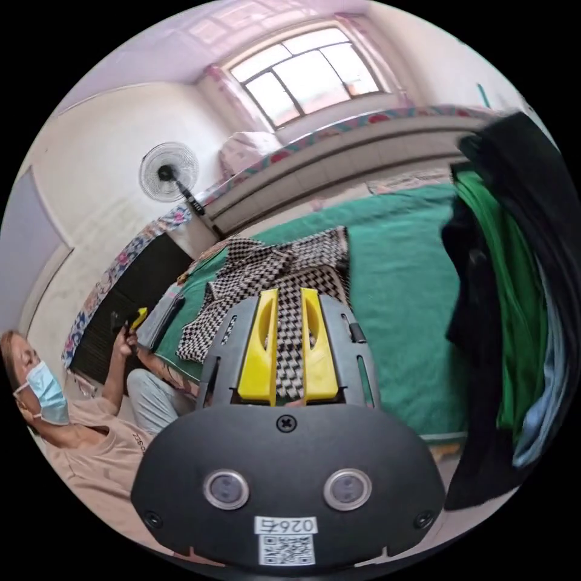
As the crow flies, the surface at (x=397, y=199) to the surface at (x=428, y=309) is 0.496 meters.
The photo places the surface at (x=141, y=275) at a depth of 1.110 meters.
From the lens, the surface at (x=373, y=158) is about 1.031 meters away.
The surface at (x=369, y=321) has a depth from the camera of 0.341 meters.
